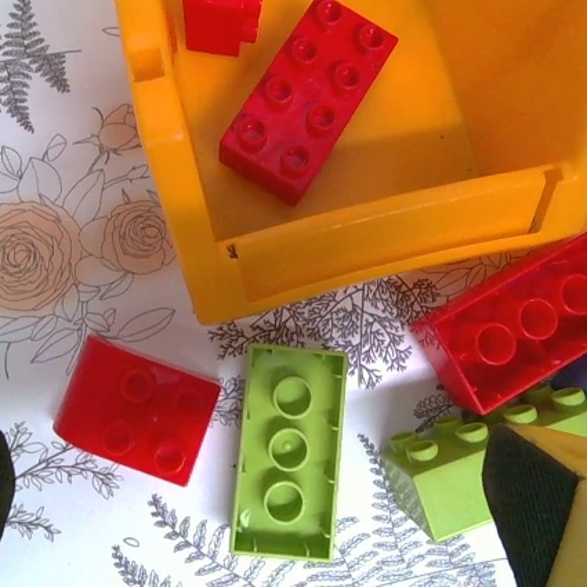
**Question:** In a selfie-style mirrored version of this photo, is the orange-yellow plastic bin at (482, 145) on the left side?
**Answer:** yes

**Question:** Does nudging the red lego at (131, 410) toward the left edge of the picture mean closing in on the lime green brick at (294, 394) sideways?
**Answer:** no

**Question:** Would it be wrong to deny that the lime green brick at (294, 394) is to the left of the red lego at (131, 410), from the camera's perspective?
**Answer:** no

